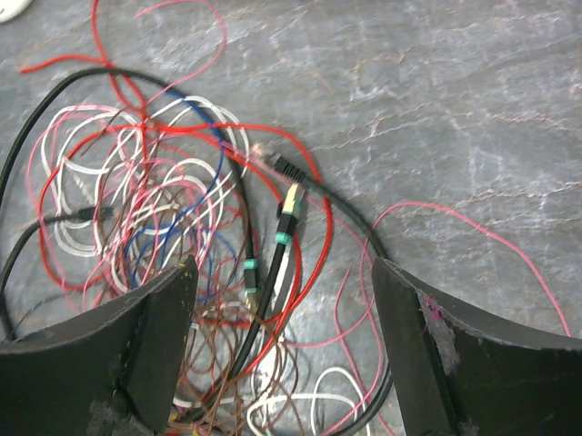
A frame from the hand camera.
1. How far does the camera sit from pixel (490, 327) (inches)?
3.0 in
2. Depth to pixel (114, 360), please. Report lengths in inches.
3.1 in
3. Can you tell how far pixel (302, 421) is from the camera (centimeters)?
24.2 cm
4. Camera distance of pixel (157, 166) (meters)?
0.301 m
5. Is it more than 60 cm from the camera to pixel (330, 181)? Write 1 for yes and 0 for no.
0
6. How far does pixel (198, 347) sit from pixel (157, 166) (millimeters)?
152 mm
